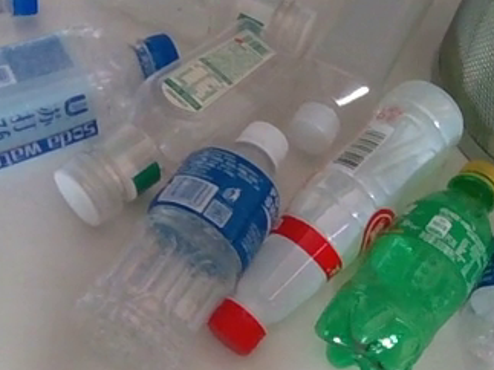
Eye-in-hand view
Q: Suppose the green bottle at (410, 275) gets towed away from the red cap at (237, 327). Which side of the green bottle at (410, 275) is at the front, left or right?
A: right
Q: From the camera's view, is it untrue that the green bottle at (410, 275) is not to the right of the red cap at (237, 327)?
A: yes
